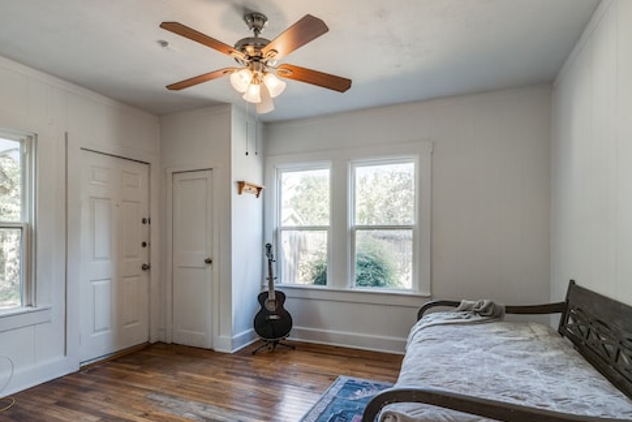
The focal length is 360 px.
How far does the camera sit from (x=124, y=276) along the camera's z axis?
3.68m

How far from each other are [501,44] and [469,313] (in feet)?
6.44

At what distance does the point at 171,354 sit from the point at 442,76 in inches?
144

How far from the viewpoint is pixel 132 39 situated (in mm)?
2552

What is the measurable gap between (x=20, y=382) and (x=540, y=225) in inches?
180

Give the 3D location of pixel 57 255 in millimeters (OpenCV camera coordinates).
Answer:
(-2236, 396, 3047)

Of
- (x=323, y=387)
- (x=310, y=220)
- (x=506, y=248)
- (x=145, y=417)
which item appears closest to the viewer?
(x=145, y=417)

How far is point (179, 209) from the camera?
4.00 meters

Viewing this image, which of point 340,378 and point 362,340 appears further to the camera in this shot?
point 362,340

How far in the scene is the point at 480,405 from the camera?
1.10m

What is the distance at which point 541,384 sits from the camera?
150cm

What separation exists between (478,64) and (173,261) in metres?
3.50

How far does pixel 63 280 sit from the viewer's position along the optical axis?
3.08 meters

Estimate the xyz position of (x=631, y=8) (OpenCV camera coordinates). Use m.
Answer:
(1.51, -0.96, 1.84)

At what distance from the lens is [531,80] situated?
10.7 ft

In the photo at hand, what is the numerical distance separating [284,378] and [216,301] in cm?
121

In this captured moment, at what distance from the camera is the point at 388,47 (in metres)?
2.70

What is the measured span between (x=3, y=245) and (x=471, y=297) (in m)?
4.06

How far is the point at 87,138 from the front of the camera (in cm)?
337

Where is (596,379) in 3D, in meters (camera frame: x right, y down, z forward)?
(1.25, 0.76, 1.58)

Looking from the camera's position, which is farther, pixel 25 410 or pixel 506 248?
pixel 506 248

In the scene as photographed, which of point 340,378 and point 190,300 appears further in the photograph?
point 190,300

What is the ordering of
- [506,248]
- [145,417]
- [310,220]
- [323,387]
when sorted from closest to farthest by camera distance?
[145,417] < [323,387] < [506,248] < [310,220]
